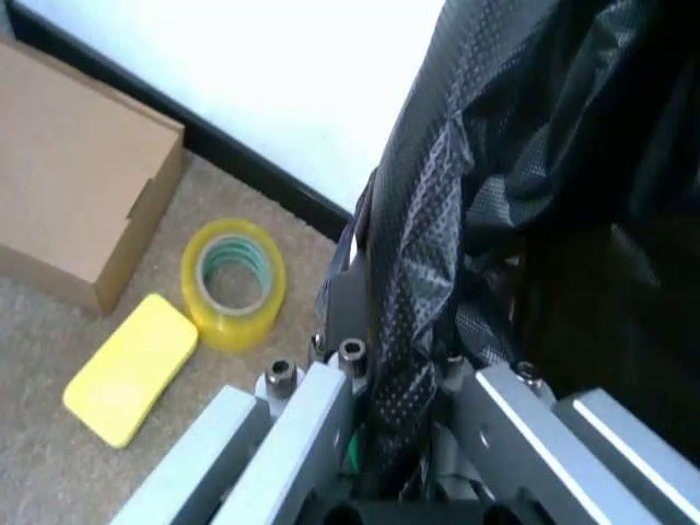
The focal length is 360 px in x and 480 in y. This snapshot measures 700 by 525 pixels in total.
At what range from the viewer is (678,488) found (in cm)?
6.1

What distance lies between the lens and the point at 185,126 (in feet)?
1.60

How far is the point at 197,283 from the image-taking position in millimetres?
401

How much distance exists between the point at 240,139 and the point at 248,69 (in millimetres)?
87

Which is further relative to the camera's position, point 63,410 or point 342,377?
point 63,410

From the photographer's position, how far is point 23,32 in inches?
18.78

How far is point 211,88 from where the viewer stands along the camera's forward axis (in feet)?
1.47

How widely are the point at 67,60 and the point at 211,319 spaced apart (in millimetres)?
358

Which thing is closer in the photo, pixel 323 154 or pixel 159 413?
pixel 159 413

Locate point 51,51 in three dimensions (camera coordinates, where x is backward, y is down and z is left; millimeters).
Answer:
(-480, -220, 404)

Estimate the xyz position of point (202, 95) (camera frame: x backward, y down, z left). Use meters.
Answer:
(-0.459, -0.166, 0.188)

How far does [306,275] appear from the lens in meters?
0.50

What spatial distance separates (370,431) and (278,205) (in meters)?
0.46

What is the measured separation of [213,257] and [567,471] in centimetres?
42.7

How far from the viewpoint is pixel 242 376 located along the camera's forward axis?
16.20 inches

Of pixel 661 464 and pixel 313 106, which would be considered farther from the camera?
pixel 313 106

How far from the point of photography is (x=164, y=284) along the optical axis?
0.42 meters
